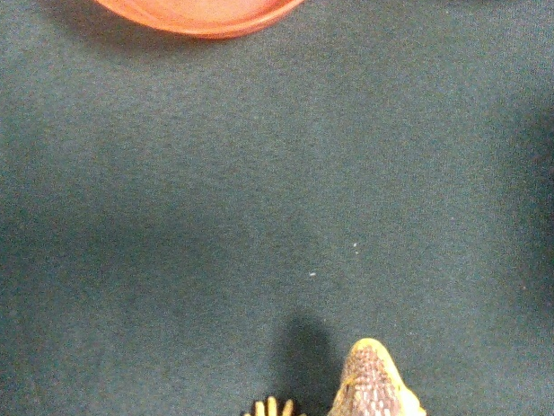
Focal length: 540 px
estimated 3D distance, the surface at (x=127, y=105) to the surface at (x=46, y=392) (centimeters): 12.5
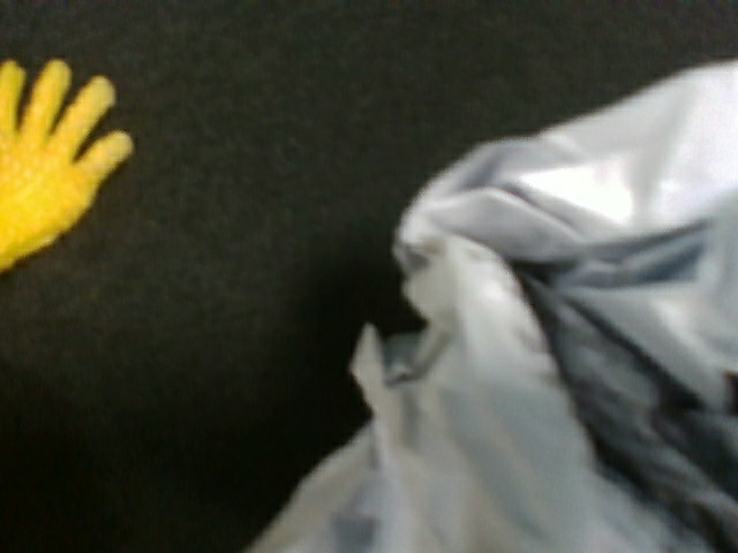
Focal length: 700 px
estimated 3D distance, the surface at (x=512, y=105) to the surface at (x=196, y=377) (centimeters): 5.9
